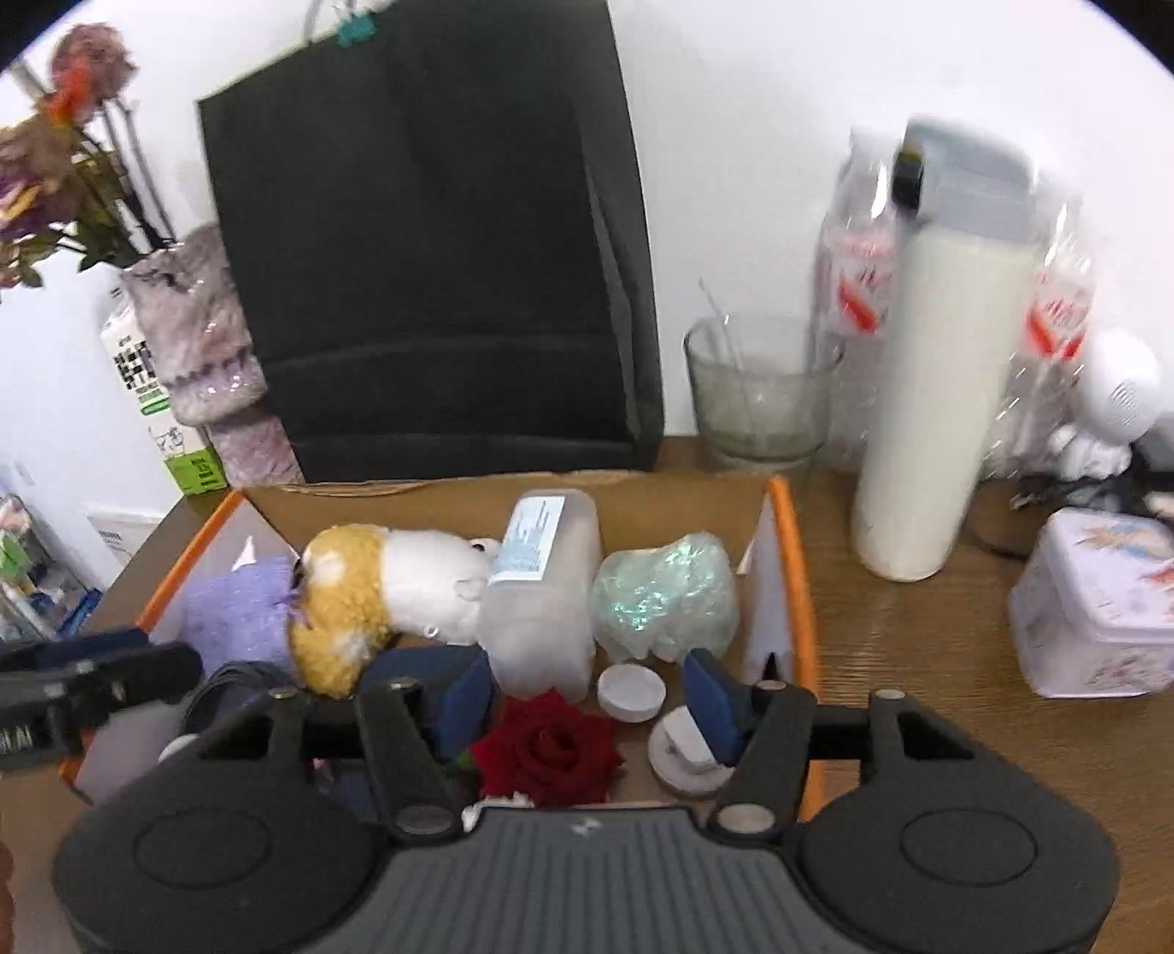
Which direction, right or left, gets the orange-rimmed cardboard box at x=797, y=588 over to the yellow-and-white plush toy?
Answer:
left
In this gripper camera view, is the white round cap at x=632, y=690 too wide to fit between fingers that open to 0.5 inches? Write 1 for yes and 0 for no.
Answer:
1
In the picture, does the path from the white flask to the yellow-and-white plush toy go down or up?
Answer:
down
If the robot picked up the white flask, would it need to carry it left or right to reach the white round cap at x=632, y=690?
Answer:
left
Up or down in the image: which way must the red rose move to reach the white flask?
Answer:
up
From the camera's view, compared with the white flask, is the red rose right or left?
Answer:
left
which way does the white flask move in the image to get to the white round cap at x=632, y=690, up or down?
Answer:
down
